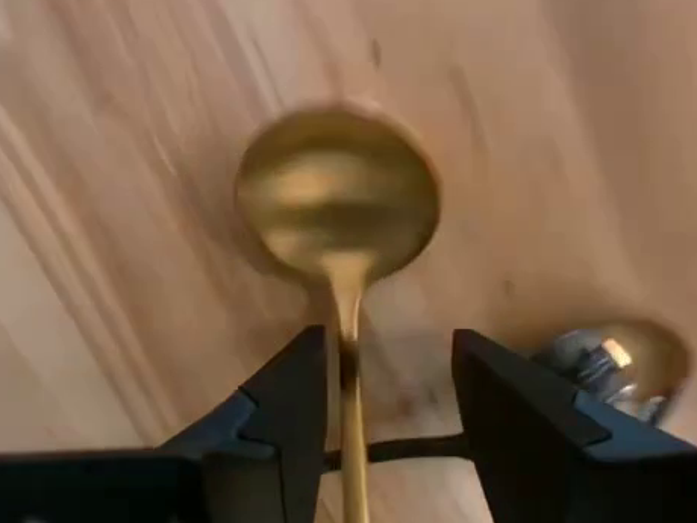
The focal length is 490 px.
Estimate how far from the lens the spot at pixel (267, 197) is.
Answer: Looking through the camera, the spot at pixel (267, 197) is about 0.104 m away.
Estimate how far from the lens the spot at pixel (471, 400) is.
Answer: Looking through the camera, the spot at pixel (471, 400) is about 0.090 m away.
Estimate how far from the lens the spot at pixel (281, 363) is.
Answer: Looking through the camera, the spot at pixel (281, 363) is about 0.083 m away.
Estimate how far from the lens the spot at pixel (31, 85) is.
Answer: Looking through the camera, the spot at pixel (31, 85) is about 0.100 m away.
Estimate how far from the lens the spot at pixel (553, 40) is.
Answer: Looking through the camera, the spot at pixel (553, 40) is about 0.098 m away.
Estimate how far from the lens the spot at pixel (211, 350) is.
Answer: Looking through the camera, the spot at pixel (211, 350) is about 0.116 m away.
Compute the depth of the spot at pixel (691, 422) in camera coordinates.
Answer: From the viewpoint of this photo, the spot at pixel (691, 422) is 0.123 m away.
